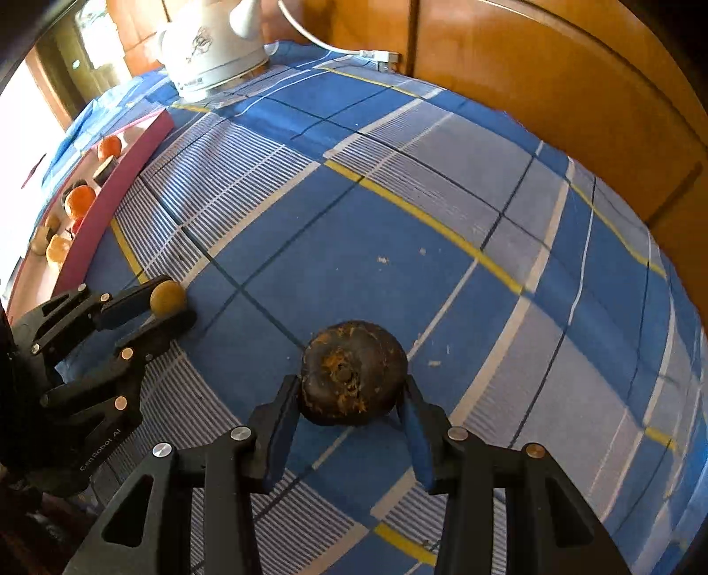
In a Ken Burns effect going from the dark brown wrinkled fruit at 352,379 to the tan fruit at 167,297, does the view drift left or right?

Left.

Suppose a life-size photo of the tan fruit at 167,297 is scaled to the real-world size of the dark brown wrinkled fruit at 352,379. Does it get enlarged?

Yes.

Which side edge of the image does the tan fruit at 167,297 fail to be nearer to than the dark brown wrinkled fruit at 352,379, right or left?

Right.

